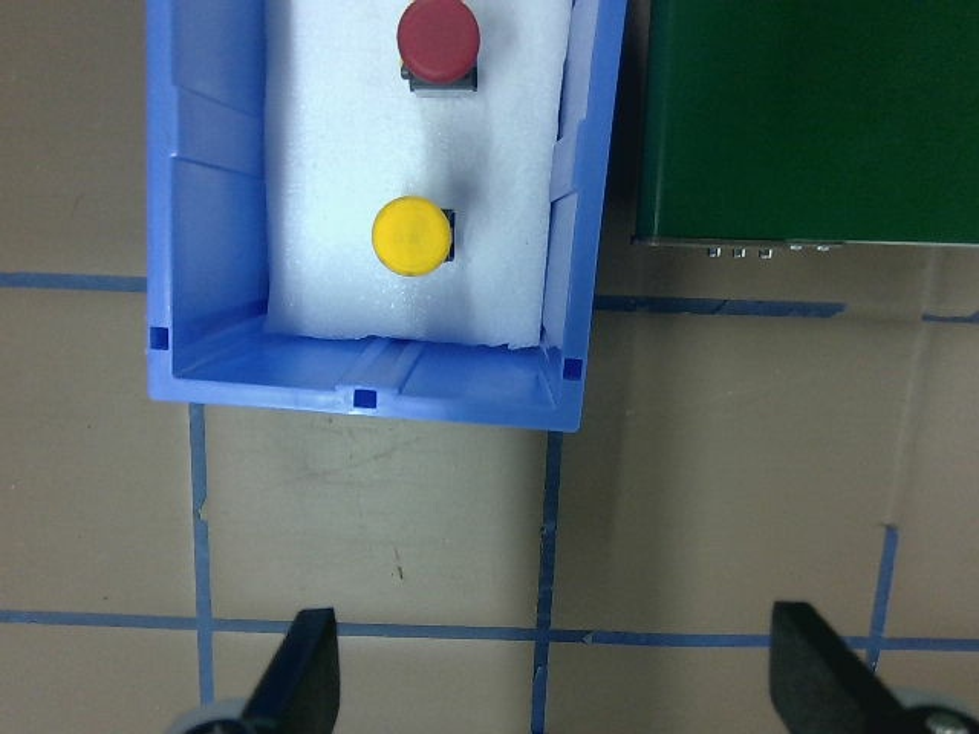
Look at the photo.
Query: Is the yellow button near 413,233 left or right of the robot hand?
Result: Should be left.
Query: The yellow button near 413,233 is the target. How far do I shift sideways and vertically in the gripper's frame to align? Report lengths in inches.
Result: You'd move 2.1 in to the left and 4.0 in up.
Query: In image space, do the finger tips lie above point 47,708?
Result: Yes.
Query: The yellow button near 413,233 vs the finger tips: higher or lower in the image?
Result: In the image, the yellow button near 413,233 appears higher than the finger tips.
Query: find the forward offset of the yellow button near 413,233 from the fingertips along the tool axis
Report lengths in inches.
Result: I'd say 7.6 in.
